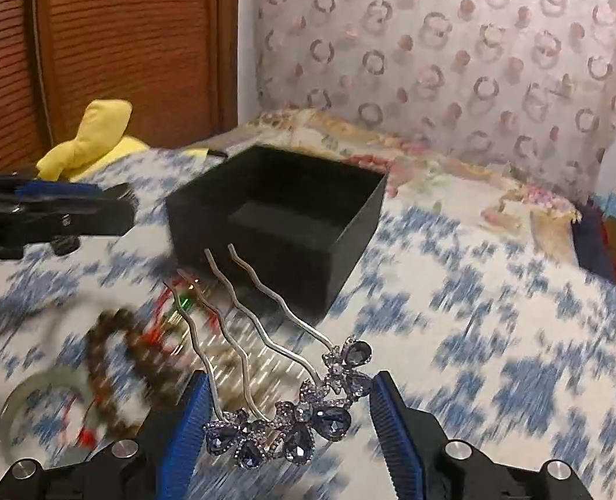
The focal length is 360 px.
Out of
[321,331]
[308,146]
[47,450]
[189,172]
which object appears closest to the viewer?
[47,450]

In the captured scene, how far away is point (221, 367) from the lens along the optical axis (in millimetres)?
181

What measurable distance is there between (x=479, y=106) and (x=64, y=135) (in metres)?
1.931

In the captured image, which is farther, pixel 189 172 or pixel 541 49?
pixel 541 49

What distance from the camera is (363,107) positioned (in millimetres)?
2032

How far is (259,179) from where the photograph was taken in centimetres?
33.6

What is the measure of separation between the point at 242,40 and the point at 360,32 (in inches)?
29.24

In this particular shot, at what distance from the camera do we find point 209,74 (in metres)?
1.229

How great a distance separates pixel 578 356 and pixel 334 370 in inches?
8.74

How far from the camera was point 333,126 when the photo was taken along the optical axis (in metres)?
1.394

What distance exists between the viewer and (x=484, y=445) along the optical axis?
158mm

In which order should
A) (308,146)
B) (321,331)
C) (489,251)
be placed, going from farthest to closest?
(308,146), (489,251), (321,331)

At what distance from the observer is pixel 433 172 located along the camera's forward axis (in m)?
1.187

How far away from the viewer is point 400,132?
202.5 centimetres

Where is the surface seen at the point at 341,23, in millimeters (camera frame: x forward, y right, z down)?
(1795, 209, -1336)

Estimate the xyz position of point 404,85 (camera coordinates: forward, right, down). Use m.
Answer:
(1.862, 0.556, -0.958)

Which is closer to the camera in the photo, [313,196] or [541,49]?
[313,196]

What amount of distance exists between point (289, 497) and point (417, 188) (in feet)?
3.448

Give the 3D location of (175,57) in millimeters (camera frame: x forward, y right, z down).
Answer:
(1041, -437, -671)

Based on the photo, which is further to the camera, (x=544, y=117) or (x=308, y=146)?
(x=544, y=117)

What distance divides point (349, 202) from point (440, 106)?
1866 mm

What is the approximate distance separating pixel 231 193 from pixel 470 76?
75.04 inches

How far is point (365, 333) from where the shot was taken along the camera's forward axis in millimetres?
221
